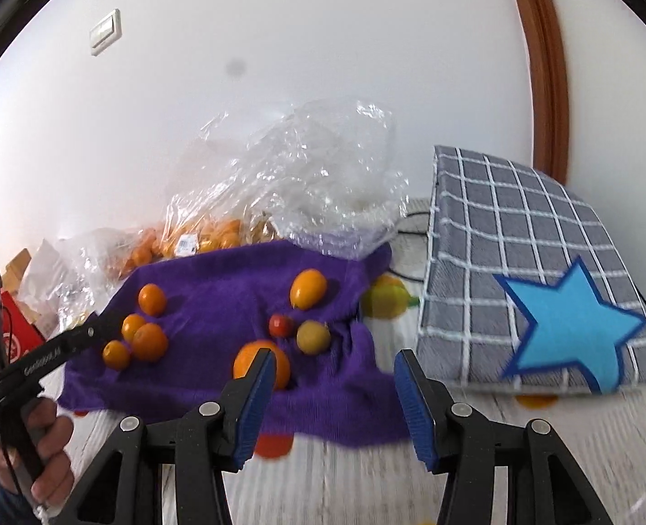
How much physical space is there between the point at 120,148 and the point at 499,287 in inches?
26.81

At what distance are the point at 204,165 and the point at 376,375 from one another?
41.8 cm

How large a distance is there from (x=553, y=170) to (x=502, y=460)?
0.55 meters

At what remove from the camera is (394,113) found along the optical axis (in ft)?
1.34

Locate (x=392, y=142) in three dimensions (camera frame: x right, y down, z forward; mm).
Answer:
(69, -123, 259)

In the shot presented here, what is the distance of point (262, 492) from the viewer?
132mm

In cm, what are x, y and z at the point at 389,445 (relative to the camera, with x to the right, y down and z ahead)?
(4.2, 11.7, 14.8)

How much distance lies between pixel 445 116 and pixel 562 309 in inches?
14.61

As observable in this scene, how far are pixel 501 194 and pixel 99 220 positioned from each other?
814 mm

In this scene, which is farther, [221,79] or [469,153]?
[221,79]

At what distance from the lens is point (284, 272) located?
32.6cm

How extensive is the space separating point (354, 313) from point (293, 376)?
70mm

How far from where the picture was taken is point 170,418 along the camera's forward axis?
0.17m

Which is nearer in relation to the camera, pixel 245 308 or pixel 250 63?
pixel 245 308

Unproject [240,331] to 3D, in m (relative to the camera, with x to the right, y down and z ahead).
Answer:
(-0.080, 0.066, 0.258)

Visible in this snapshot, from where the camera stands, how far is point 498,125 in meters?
0.39

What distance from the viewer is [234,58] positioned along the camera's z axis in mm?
362

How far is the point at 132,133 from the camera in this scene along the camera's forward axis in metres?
0.42

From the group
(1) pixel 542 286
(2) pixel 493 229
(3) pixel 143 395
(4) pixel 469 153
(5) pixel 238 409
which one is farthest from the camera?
(4) pixel 469 153

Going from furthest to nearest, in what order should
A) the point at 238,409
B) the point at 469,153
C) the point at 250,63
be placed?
1. the point at 250,63
2. the point at 469,153
3. the point at 238,409

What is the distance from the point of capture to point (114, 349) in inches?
8.98

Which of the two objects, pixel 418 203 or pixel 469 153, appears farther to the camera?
pixel 418 203

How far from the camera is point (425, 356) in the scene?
0.579 ft
